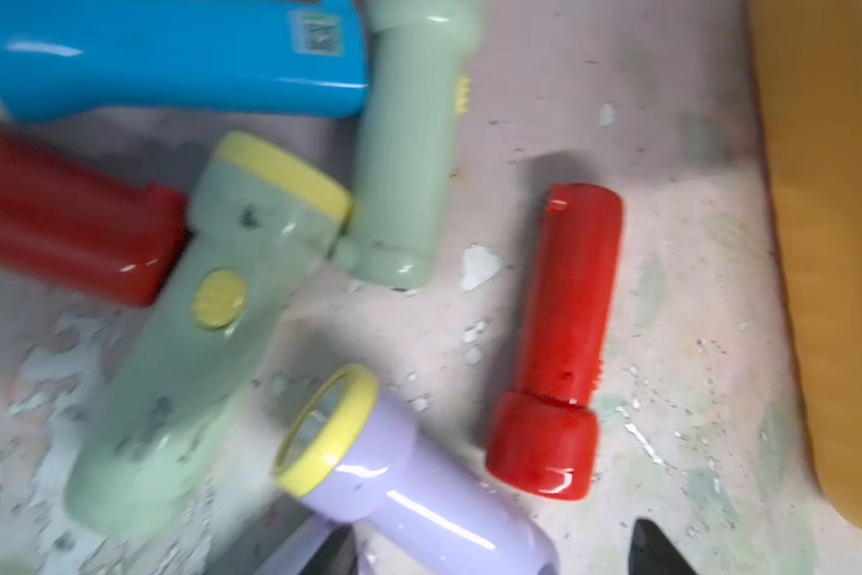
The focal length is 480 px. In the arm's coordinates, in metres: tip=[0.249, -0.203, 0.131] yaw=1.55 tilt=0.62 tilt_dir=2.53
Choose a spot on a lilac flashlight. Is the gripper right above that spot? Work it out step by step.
Lilac flashlight: at (410, 493)
Where the gripper would land: (408, 414)
Offset right in the image ≈ 0.001 m
Offset up in the image ≈ -0.026 m
Image right, in the arm's axes = (cos(yaw), sin(yaw)) = (cos(1.55), sin(1.55)) = (0.021, 1.000)
Image up, in the arm's axes = (-sin(yaw), cos(yaw)) = (-1.000, 0.021)
Move = offset right × image right + offset up × image up = 0.001 × (0.021, 1.000) + (-0.026) × (-1.000, 0.021) = (0.026, 0.000) m
Goal = tip + move = (0.249, -0.203) + (0.026, 0.000) = (0.275, -0.203) m
Distance to move = √(0.026² + 0.000²) = 0.026 m
Lined up (within 0.02 m)? 0.026 ≥ 0.02, so no
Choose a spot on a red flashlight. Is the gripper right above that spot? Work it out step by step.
Red flashlight: at (552, 340)
Where the gripper would land: (408, 414)
Offset right in the image ≈ 0.059 m
Offset up in the image ≈ 0.021 m
Image right, in the arm's axes = (cos(yaw), sin(yaw)) = (cos(1.55), sin(1.55)) = (0.021, 1.000)
Image up, in the arm's axes = (-sin(yaw), cos(yaw)) = (-1.000, 0.021)
Move = offset right × image right + offset up × image up = 0.059 × (0.021, 1.000) + 0.021 × (-1.000, 0.021) = (-0.020, 0.059) m
Goal = tip + move = (0.249, -0.203) + (-0.020, 0.059) = (0.229, -0.144) m
Distance to move = √((-0.020)² + 0.059²) = 0.062 m
Lined up (within 0.02 m)? 0.062 ≥ 0.02, so no
